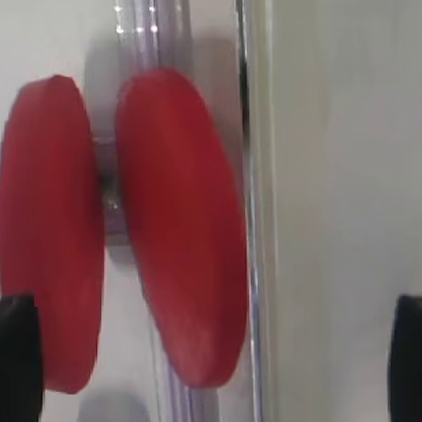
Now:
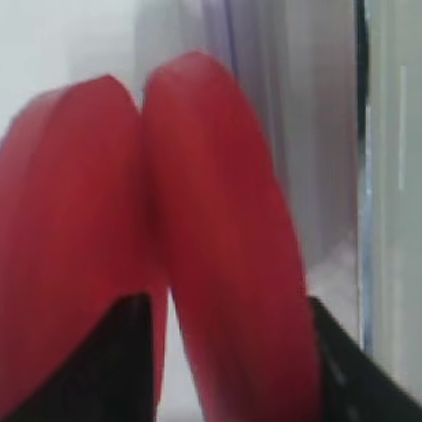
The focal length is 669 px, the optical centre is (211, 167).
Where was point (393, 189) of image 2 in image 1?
[269, 185]
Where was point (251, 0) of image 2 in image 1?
[169, 45]
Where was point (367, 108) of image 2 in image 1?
[249, 124]
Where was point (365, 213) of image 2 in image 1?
[250, 204]
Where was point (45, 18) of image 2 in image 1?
[20, 53]
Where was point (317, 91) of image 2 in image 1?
[215, 111]
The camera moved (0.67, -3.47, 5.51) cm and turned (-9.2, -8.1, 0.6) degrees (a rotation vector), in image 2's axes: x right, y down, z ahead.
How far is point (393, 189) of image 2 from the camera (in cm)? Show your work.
Same point in image 1: (269, 185)
Lens distortion: small
Corrected for the turn = (269, 185) rotated by (9.2, 8.1, -0.6) degrees = (367, 75)
Disparity in y = 75 - 189 = -114 px
Pixels from centre = 75 - 167 = -92 px
Depth = (focal length * move down - pixels from centre * move ahead) / disparity = (669 * (-3.47) - (-92) * 5.51) / (-114) = (-2321.43 - (-506.92)) / (-114) = -1814.51 / (-114) = 15.9 cm
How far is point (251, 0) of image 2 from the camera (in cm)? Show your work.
Same point in image 1: (169, 45)
Lens distortion: small
Corrected for the turn = (169, 45) rotated by (9.2, 8.1, -0.6) degrees = (262, -71)
Disparity in y = -71 - 0 = -71 px
Pixels from centre = -71 - 167 = -238 px
Depth = (focal length * move down - pixels from centre * move ahead) / disparity = (669 * (-3.47) - (-238) * 5.51) / (-71) = (-2321.43 - (-1311.38)) / (-71) = -1010.05 / (-71) = 14.2 cm
